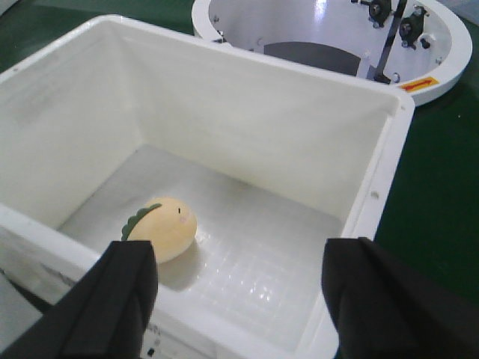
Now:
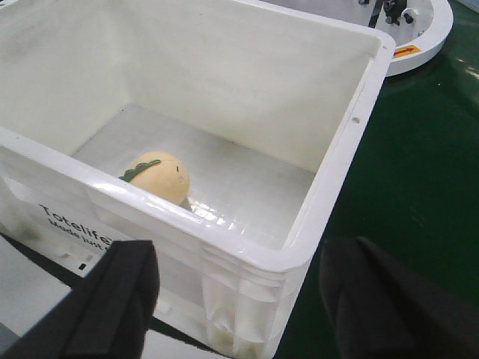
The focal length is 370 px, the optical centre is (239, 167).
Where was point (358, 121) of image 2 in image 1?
[378, 196]
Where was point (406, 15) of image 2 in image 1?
[422, 40]
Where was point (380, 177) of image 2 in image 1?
[400, 222]
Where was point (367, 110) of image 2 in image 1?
[387, 183]
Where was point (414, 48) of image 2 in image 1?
[432, 80]
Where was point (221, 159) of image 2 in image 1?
[235, 204]
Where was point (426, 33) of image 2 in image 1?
[444, 63]
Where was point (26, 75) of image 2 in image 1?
[41, 133]
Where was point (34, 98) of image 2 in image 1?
[49, 153]
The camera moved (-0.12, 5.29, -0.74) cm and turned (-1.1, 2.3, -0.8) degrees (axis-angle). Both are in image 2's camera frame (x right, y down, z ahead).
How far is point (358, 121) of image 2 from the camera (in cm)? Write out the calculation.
Same point in image 1: (378, 196)
Lens distortion: small
With the camera's turn undone = (378, 196) rotated by (1.1, -2.3, 0.8) degrees = (361, 190)
Disparity in y = 190 - 121 = 69 px
Pixels from centre = 190 - 167 = 23 px
Depth = (focal length · move down - pixels from centre · move ahead) / disparity = (370 · 5.29 - 23 · (-0.74)) / 69 = (1957.3 - (-17.02)) / 69 = 1974.32 / 69 = 28.6 cm
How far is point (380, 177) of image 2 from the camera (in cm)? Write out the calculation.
Same point in image 1: (400, 222)
Lens distortion: small
With the camera's turn undone = (400, 222) rotated by (1.1, -2.3, 0.8) degrees = (382, 216)
Disparity in y = 216 - 177 = 39 px
Pixels from centre = 216 - 167 = 49 px
Depth = (focal length · move down - pixels from centre · move ahead) / disparity = (370 · 5.29 - 49 · (-0.74)) / 39 = (1957.3 - (-36.26)) / 39 = 1993.56 / 39 = 51.1 cm
